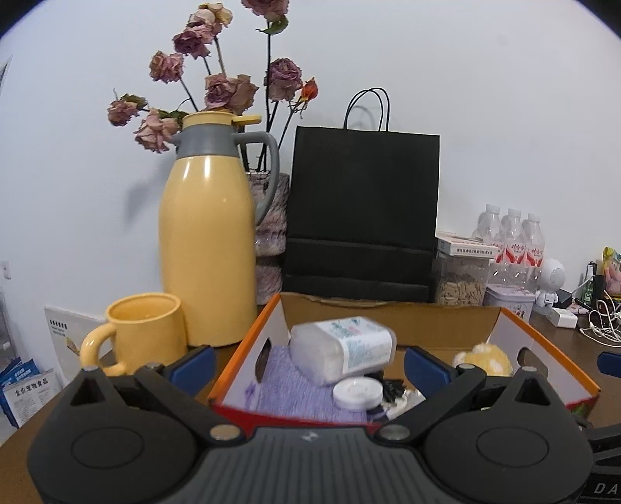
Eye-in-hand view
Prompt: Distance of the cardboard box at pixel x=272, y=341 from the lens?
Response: about 31.6 cm

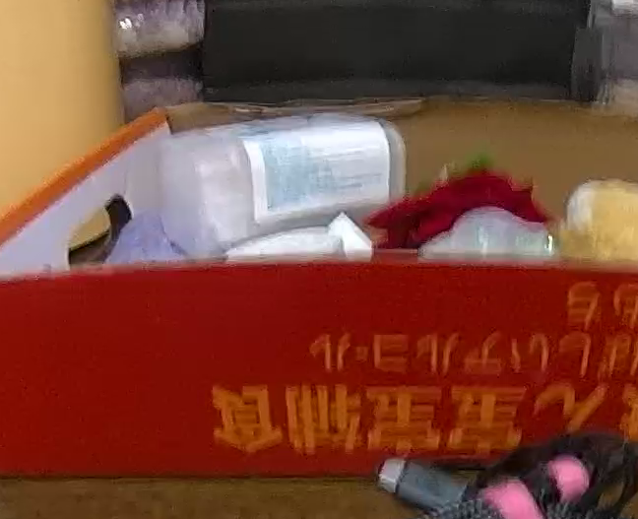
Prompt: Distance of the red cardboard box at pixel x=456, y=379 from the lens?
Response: about 18.5 cm

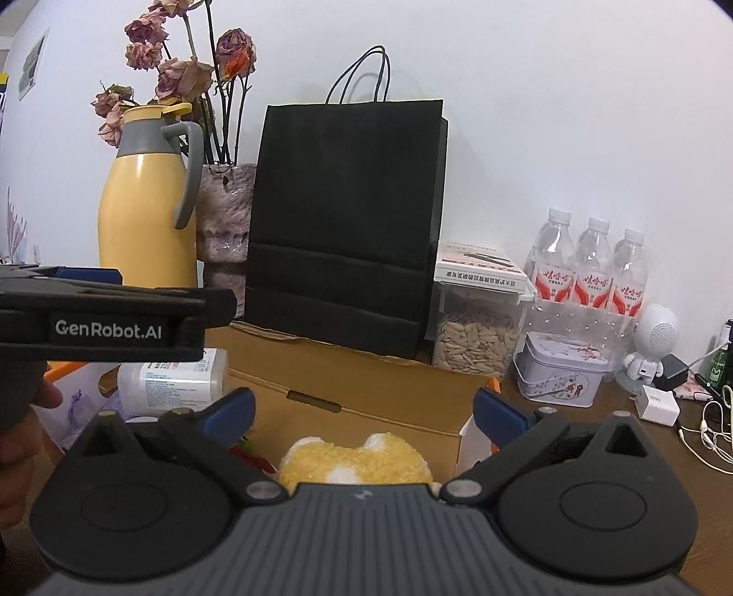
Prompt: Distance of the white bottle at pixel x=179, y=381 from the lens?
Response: about 21.4 cm

